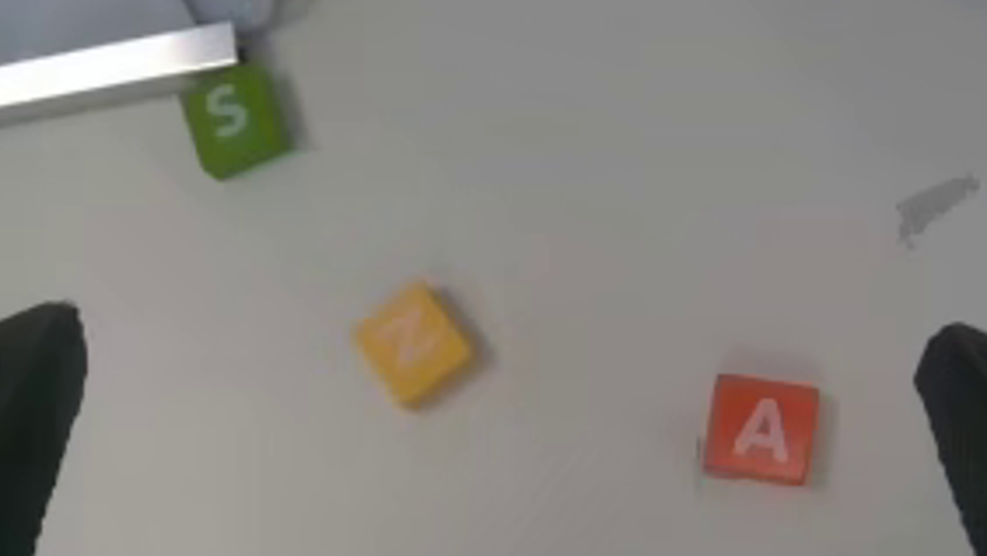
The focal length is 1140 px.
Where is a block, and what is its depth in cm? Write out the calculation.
Position in the image: (764, 410)
Opposite edges: (708, 423), (808, 437)
Apparent size = sqrt((808 - 708)**2 + (437 - 423)**2) = 101 px
Actual size ~ 2.9 cm
Distance from the camera = focal length * actual size / apparent size = 1140 * 2.9 / 101 = 32.7 cm
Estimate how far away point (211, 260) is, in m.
0.40
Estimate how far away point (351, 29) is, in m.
0.40
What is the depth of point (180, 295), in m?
0.40
